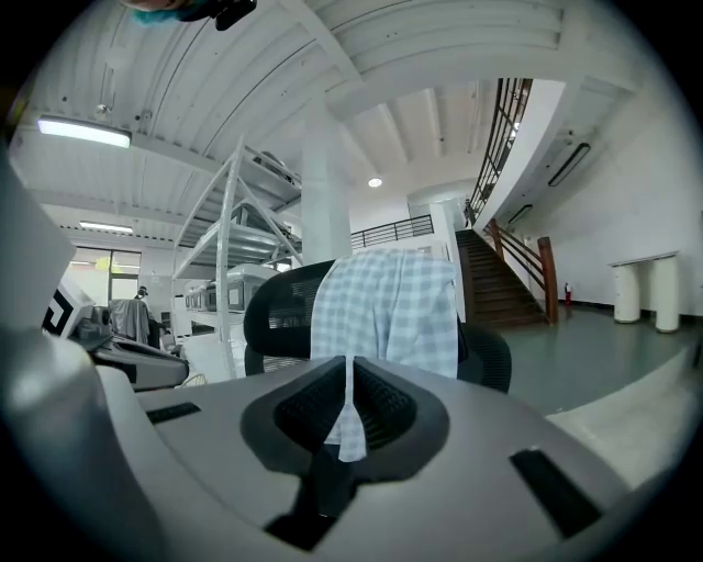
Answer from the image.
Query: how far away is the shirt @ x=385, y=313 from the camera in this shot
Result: About 20 centimeters.
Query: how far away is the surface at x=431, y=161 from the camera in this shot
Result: About 496 centimeters.
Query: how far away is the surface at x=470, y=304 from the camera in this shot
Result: About 209 centimeters.
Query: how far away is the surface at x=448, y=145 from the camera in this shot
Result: About 420 centimeters.
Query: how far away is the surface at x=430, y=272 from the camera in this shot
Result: About 18 centimeters.
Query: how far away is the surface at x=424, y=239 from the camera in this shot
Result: About 512 centimeters.
